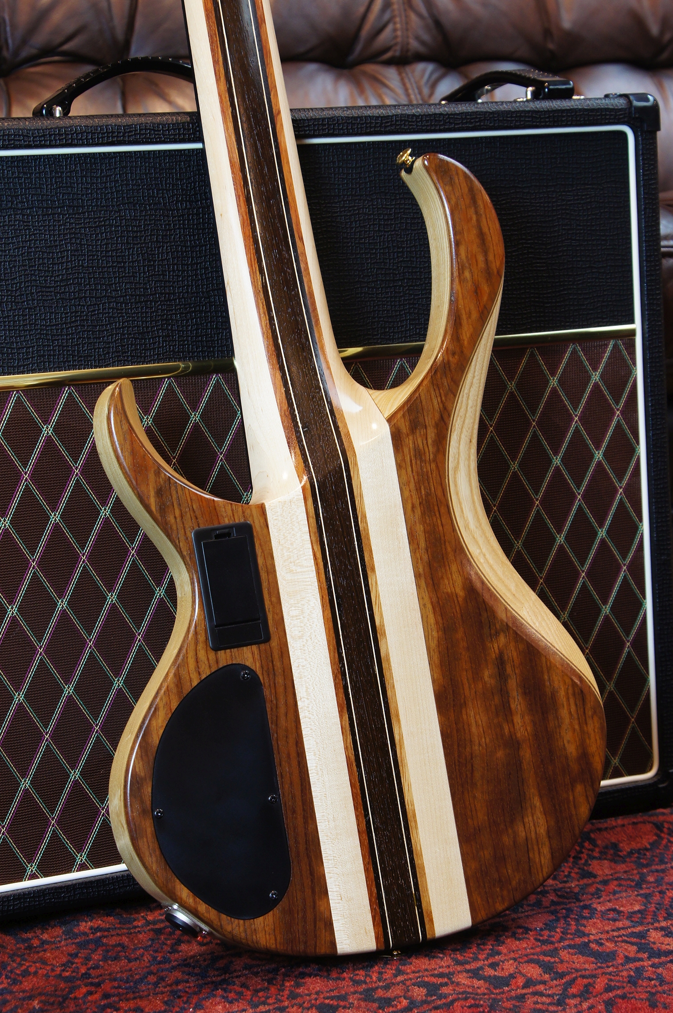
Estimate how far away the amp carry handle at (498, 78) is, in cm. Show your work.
Edges: (444, 96), (574, 92)
Real span ≈ 10.3 cm
Apparent span = √((574 − 444)² + (96 − 92)²) = 130 px
Focal length ≈ 2300 px
Depth = focal length × real span / apparent span = 2300 × 10.3 / 130 = 182.2 cm
